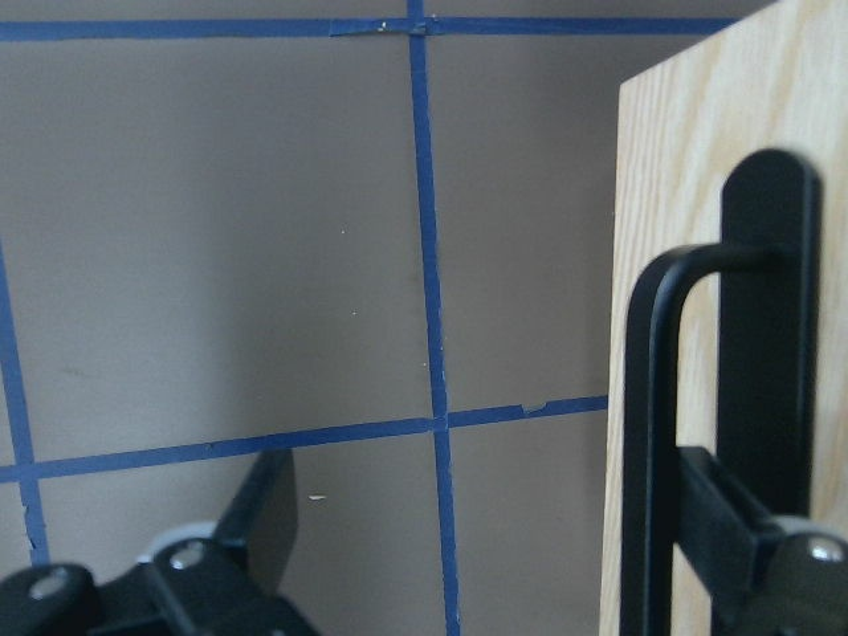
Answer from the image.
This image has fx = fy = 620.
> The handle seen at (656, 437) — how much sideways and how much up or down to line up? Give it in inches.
Adjust 1.5 inches right and 0.7 inches up.
